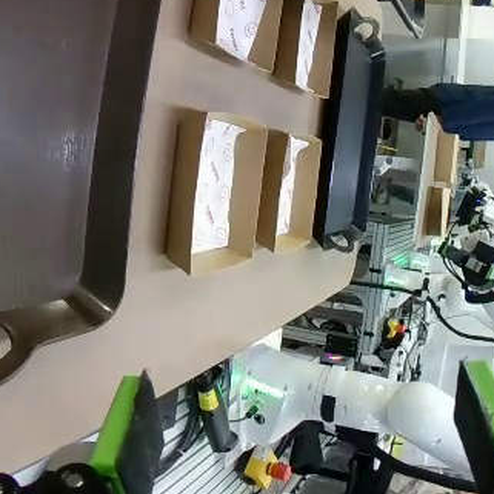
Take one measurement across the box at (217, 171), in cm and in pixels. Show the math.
Real size ~ 15.7 cm
Opposite edges: (205, 273), (225, 114)
Size in pixels = sqrt((225 - 205)**2 + (273 - 114)**2) = 160 px
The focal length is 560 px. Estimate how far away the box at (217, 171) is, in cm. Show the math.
Depth = focal length * real size / size in pixels = 560 * 15.7 / 160 = 55.0 cm
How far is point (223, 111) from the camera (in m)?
0.566
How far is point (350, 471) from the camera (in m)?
3.056
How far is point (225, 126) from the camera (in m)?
0.550
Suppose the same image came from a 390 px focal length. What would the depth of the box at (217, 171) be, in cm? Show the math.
Depth = focal length * real size / size in pixels = 390 * 15.7 / 160 = 38.3 cm
